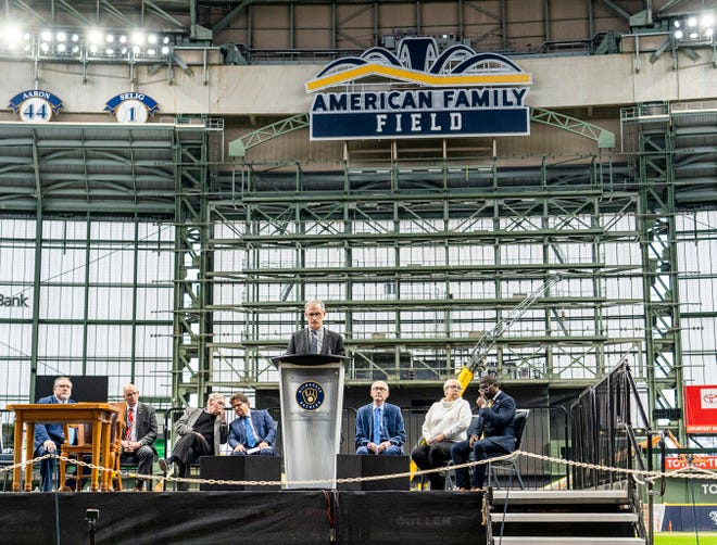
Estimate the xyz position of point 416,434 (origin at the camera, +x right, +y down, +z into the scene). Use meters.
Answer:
(1.36, 3.80, 24.55)

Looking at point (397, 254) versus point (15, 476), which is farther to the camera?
point (397, 254)

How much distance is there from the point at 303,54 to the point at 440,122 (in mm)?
5487

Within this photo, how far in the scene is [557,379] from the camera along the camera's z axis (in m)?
27.2

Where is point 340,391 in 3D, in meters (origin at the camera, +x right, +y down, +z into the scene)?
(-0.19, 1.25, 11.05)

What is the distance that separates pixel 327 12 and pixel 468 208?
25.4 feet

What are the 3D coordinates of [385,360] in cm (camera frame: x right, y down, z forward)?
(73, 243, 2877)

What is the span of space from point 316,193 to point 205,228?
332 centimetres

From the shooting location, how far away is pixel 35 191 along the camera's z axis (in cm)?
3156

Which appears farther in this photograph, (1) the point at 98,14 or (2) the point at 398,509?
(1) the point at 98,14

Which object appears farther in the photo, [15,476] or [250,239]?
[250,239]

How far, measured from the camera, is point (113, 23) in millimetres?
31938

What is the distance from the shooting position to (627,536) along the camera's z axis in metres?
10.0

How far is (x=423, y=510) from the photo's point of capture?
10.6 metres

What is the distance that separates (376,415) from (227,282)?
17797 millimetres

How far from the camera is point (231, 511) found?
1068 cm

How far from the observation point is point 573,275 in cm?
2838

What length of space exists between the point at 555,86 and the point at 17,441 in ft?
72.8

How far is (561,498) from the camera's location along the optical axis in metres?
10.4

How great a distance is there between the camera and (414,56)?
98.9 feet

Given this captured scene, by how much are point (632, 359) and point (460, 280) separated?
18.3 ft
